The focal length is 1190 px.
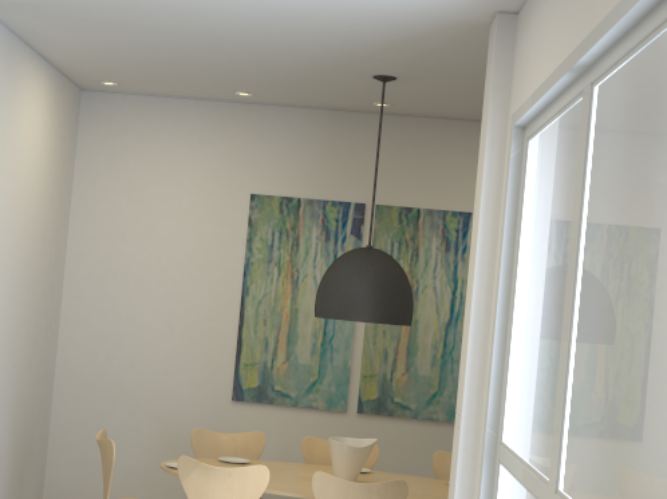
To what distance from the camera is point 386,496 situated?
6.32 m

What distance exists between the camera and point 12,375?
24.2 feet

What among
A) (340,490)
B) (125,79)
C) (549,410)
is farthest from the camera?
(125,79)

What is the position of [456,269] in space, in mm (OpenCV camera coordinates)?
(867, 144, 8541)

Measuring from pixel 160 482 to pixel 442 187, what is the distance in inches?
116

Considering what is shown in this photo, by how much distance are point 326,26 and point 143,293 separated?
10.5ft

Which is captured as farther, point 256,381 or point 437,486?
point 256,381

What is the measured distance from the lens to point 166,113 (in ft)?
28.3

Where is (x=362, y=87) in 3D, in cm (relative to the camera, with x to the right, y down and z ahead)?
(18, -104, 768)

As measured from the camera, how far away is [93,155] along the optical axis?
8.61m

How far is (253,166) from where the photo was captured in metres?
8.60

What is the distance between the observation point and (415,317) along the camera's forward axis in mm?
8528

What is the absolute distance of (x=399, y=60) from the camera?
6759 mm

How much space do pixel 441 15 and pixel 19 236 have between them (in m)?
3.11

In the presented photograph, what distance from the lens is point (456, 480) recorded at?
17.7 feet

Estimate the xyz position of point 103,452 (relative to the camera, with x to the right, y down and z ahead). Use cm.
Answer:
(-134, 119, 684)

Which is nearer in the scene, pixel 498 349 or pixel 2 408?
pixel 498 349

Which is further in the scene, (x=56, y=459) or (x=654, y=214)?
(x=56, y=459)

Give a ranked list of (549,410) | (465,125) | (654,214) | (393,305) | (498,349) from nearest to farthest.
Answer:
(654,214) → (549,410) → (498,349) → (393,305) → (465,125)

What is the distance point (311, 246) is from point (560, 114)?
166 inches

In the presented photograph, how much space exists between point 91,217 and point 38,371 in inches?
48.8

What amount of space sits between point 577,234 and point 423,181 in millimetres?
4693

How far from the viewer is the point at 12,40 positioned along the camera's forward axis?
22.2 feet
